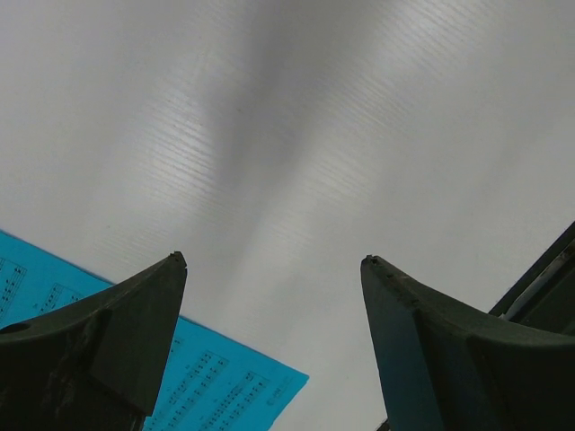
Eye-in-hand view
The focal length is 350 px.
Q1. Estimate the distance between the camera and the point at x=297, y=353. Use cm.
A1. approx. 30.3 centimeters

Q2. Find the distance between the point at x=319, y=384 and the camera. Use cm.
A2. approx. 32.0 centimeters

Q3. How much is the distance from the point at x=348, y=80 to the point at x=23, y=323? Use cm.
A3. approx. 20.0 centimeters

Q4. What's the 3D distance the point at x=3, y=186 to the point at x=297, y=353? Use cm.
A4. approx. 24.9 centimeters

